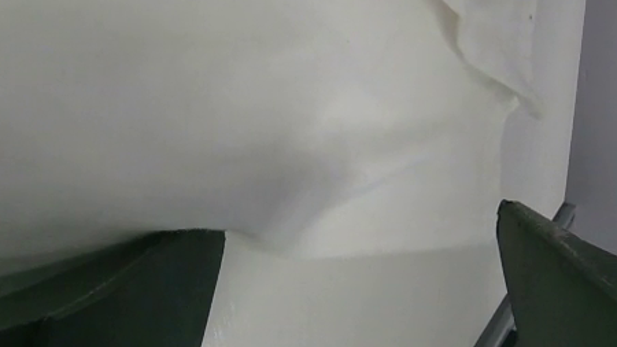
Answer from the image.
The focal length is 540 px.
- Tell me whether the white cloth located at x=176, y=39 is left or right of the end effector.
- Left
- The white cloth located at x=176, y=39 — depth, in inches? No need to be exact.
- Roughly 5 in
